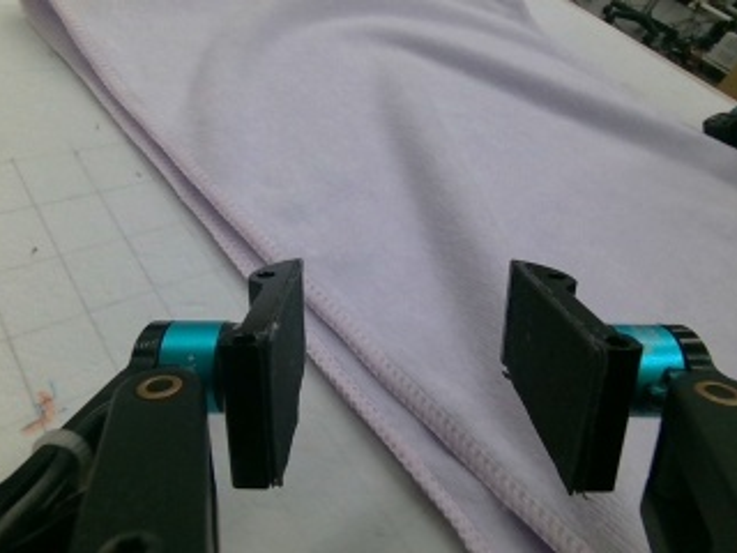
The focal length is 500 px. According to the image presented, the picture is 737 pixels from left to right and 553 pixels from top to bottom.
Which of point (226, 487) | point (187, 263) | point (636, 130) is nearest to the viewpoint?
point (226, 487)

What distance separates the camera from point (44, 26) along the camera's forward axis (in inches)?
8.82

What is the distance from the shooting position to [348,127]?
23.6cm

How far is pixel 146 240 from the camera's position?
16.3 cm

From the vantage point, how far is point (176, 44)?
0.243 metres

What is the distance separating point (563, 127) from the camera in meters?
0.311

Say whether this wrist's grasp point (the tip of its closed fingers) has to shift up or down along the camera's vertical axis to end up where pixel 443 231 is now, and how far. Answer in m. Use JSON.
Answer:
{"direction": "up", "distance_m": 0.026}

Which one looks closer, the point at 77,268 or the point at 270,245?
the point at 77,268

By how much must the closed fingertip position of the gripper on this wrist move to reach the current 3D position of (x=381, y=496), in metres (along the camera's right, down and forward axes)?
(-0.004, 0.050, 0.017)

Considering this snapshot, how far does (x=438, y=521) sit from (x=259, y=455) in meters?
0.075

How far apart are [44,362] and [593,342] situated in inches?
5.09

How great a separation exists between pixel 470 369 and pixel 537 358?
0.073m

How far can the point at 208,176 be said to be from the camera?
0.603 feet

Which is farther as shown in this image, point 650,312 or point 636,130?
point 636,130

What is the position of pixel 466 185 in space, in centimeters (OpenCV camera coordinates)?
(4.3, -4.1, 22.4)

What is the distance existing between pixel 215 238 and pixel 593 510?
0.139 meters

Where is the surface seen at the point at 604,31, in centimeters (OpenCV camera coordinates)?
(23.9, -24.9, 50.9)

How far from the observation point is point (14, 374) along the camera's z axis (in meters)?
0.123

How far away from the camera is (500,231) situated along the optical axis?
8.47 inches

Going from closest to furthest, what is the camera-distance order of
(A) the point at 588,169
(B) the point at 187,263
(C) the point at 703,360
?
1. (C) the point at 703,360
2. (B) the point at 187,263
3. (A) the point at 588,169

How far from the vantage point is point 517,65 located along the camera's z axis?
33.0 centimetres

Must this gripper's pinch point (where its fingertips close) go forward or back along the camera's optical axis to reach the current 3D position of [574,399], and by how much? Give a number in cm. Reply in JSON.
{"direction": "back", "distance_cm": 3.5}

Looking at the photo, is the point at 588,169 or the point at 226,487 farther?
the point at 588,169

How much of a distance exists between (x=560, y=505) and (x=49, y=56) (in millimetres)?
257

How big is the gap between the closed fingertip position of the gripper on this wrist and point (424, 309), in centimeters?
6.5

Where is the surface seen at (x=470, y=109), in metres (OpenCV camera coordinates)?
(0.058, -0.096, 0.287)

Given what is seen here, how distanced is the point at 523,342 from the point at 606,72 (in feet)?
1.319
